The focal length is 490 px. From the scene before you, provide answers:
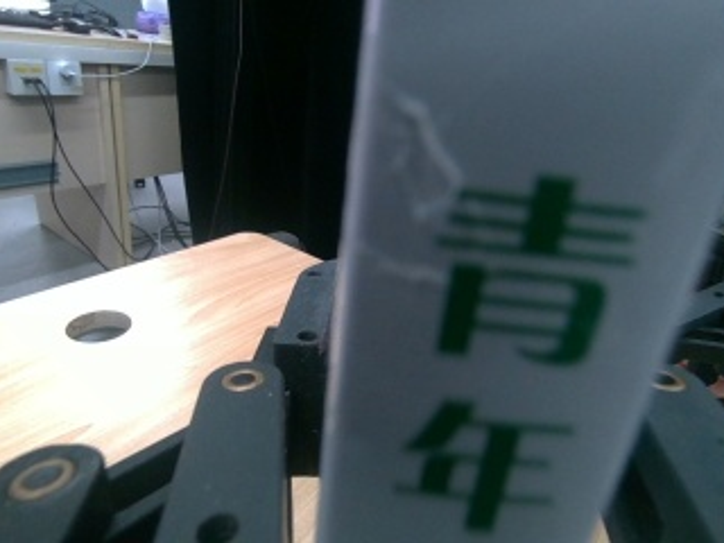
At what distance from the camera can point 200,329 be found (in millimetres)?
433

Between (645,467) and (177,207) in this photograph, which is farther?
(177,207)

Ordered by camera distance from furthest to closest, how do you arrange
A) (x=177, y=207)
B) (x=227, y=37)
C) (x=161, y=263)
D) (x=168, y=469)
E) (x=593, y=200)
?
(x=177, y=207), (x=227, y=37), (x=161, y=263), (x=168, y=469), (x=593, y=200)

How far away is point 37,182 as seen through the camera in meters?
1.365

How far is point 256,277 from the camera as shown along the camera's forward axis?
0.532 metres

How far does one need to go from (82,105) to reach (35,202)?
3.105ft

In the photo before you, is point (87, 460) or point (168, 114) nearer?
point (87, 460)

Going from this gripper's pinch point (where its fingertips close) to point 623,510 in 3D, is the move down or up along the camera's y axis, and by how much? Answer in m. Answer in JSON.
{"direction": "down", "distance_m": 0.023}

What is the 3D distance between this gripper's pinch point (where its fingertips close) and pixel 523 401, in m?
0.059

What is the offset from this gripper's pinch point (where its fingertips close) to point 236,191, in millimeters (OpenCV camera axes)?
(-399, -256, 1412)

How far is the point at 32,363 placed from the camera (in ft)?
1.204

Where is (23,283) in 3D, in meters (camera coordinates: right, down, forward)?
(-1.060, 0.040, 1.546)

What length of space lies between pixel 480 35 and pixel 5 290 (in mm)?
1824

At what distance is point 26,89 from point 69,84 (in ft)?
0.349

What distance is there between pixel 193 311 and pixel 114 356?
0.087m

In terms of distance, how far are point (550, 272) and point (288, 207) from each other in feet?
5.605

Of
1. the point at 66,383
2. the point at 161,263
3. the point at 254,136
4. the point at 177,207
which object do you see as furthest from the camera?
the point at 177,207

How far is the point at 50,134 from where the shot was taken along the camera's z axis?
52.86 inches

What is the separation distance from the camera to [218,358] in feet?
1.311

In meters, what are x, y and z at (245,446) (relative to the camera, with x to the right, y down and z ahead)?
(-0.014, 0.022, 0.060)

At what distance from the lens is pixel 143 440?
1.034ft

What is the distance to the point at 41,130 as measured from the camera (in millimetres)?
1323

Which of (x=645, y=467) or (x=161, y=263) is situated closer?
(x=645, y=467)

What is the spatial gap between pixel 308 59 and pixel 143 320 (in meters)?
1.246

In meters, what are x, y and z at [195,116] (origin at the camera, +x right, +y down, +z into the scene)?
(-0.469, -0.438, 1.390)

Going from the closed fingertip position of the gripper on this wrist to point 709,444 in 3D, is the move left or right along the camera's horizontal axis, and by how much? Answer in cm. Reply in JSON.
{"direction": "right", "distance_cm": 2.9}

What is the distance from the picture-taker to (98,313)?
43.5 centimetres
